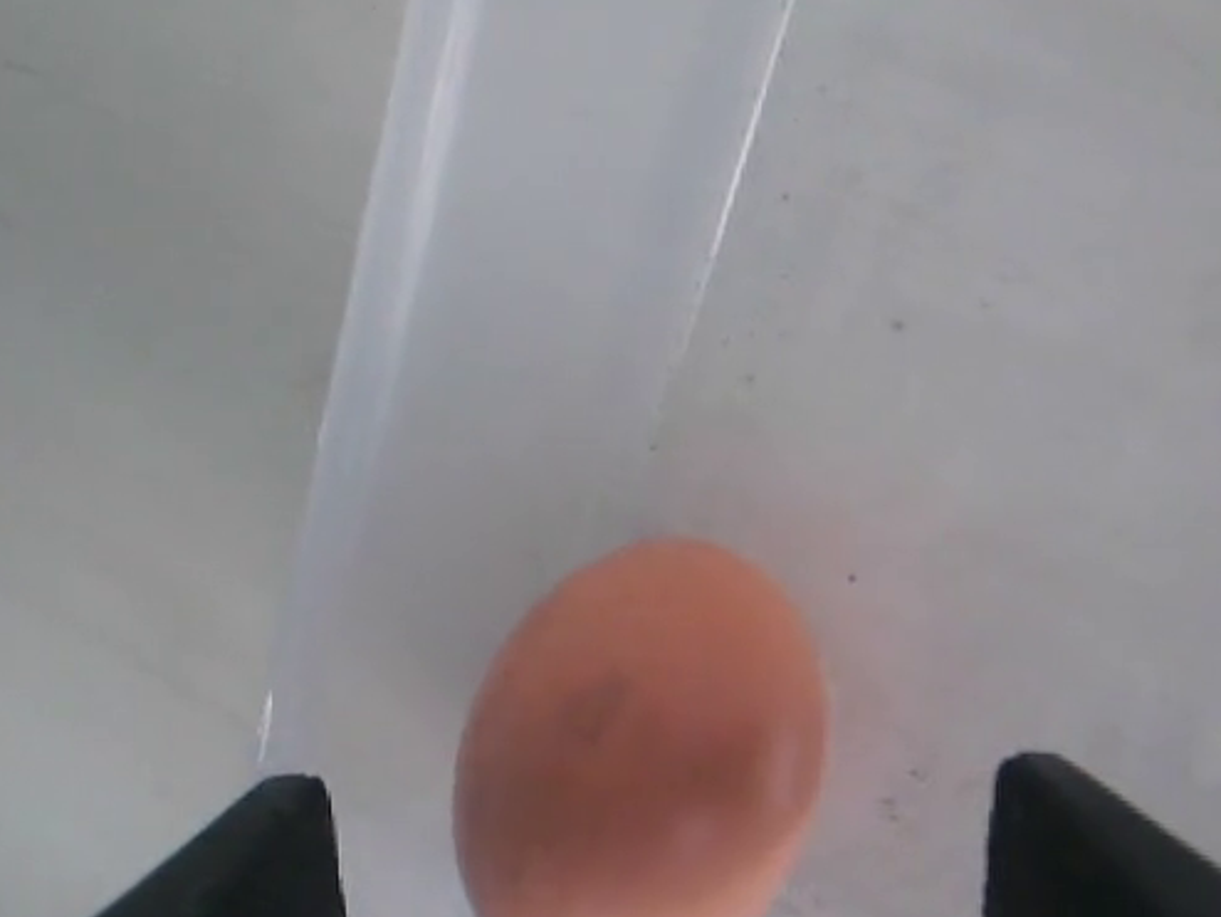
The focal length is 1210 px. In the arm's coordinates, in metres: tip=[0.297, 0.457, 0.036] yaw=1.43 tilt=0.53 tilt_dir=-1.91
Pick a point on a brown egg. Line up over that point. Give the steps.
Brown egg: pixel (638, 767)
Going straight down, the gripper lands at: (705, 814)
Gap right in the picture ≈ -0.008 m
Gap up in the picture ≈ 0.004 m
Picture right, in the arm's axes = (cos(yaw), sin(yaw)) = (cos(1.43), sin(1.43)) = (0.140, 0.990)
Picture up, in the arm's axes = (-sin(yaw), cos(yaw)) = (-0.990, 0.140)
Move = gap right × picture right + gap up × picture up = -0.008 × (0.140, 0.990) + 0.004 × (-0.990, 0.140) = (-0.005, -0.007) m
New position = tip + move = (0.297, 0.457) + (-0.005, -0.007) = (0.292, 0.450) m
Distance to move = √((-0.005)² + (-0.007)²) = 0.009 m
Lined up to begin with (within 0.02 m)? 0.009 < 0.02, so yes
